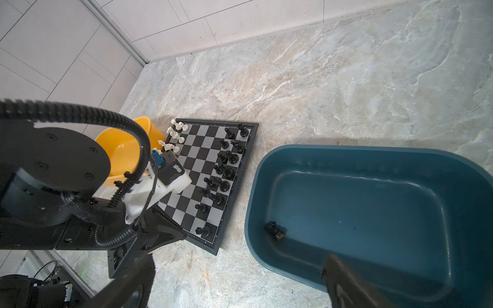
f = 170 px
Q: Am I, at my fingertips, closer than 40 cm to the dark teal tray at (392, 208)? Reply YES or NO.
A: YES
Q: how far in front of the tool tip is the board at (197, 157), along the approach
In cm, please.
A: 29.8
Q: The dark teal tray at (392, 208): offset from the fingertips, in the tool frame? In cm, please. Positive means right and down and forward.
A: 21.7, 6.7, 12.4
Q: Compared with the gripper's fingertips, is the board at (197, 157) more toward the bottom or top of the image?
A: top
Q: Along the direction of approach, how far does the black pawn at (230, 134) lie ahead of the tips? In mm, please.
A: 302
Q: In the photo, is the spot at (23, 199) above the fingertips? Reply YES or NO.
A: YES
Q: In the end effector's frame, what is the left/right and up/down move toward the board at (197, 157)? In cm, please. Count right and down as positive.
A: -8.7, 7.3
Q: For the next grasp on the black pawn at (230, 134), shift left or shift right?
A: left
